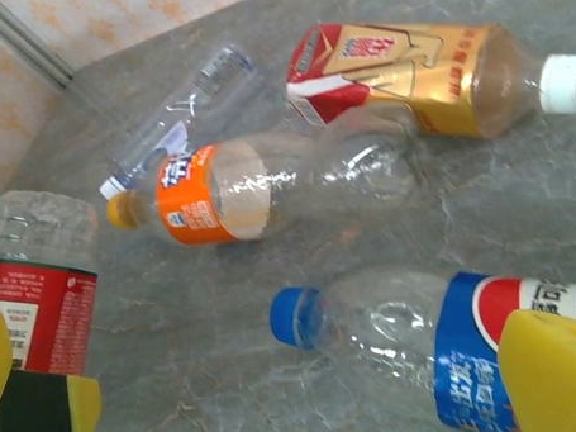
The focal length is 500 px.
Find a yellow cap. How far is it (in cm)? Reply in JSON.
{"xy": [119, 207], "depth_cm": 39.8}
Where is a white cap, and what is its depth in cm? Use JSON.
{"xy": [567, 75], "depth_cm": 24.3}
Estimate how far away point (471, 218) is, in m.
0.276
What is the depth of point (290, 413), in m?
0.266
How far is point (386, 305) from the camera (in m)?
0.215
